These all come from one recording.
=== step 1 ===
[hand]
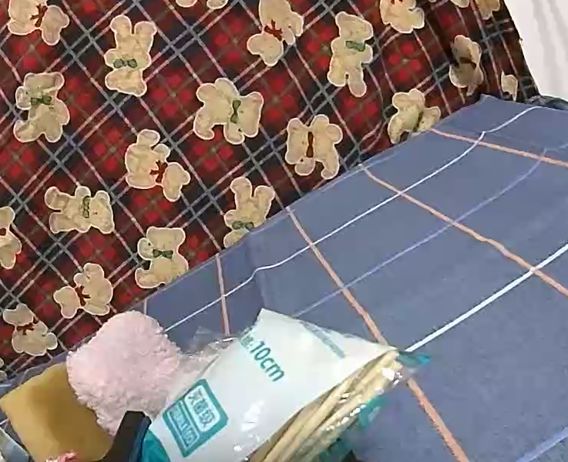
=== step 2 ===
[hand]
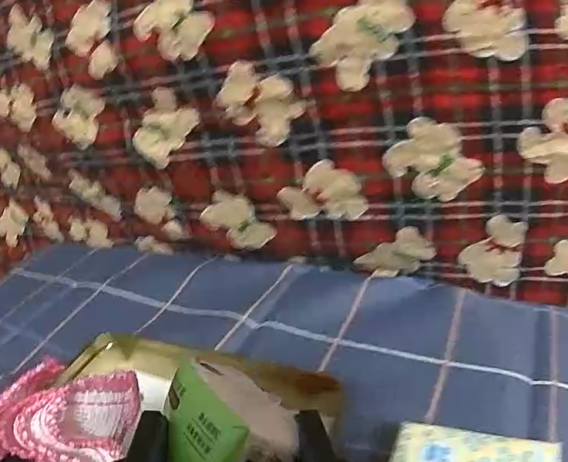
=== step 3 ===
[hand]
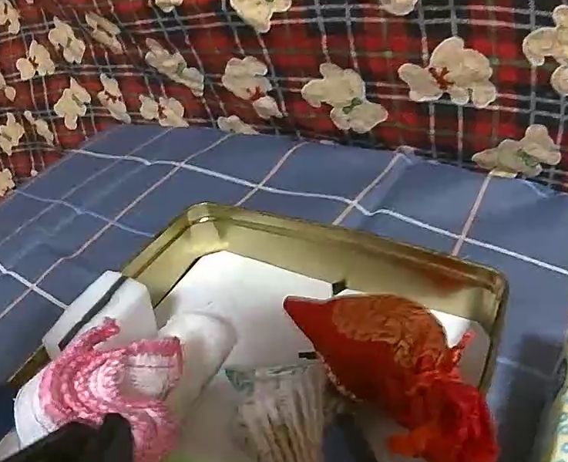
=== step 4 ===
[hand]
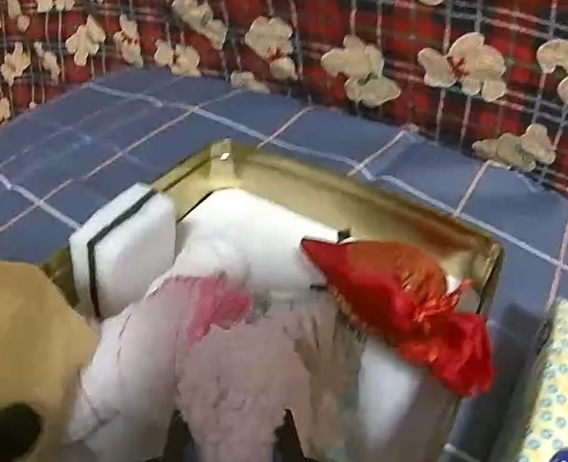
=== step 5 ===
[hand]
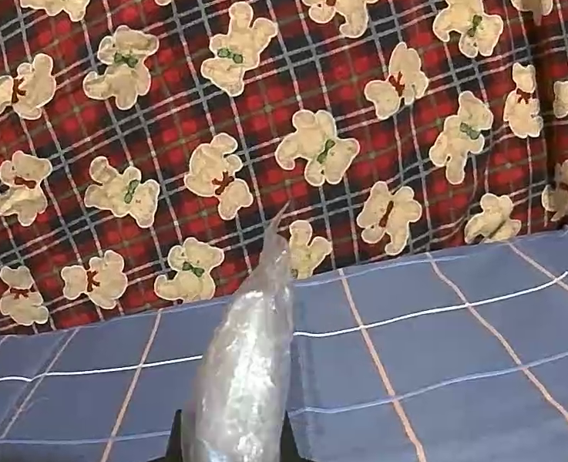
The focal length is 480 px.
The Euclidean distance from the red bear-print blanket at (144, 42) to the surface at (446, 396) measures 36.0 centimeters.
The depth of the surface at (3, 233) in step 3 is 40.0 centimeters.
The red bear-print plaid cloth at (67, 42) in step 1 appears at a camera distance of 41.0 centimeters.
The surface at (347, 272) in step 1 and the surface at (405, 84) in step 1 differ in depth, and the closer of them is the surface at (347, 272) in step 1.
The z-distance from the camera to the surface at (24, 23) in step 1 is 38.7 centimeters.
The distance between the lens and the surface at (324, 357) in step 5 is 31.7 centimeters.
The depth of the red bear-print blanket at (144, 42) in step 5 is 38.0 centimeters.
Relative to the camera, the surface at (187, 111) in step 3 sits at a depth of 52.6 centimeters.
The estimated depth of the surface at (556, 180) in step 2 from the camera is 32.5 centimeters.
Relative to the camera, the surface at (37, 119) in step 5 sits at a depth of 38.1 centimeters.
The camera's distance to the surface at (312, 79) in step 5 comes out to 40.7 centimeters.
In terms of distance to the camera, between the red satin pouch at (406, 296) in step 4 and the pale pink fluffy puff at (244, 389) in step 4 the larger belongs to the red satin pouch.
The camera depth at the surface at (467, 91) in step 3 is 33.7 centimeters.
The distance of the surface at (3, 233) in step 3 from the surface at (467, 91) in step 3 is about 42.8 centimeters.
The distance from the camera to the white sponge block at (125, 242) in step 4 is 21.2 centimeters.
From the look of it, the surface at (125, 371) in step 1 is 24.5 centimeters from the camera.
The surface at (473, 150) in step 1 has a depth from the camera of 38.9 centimeters.
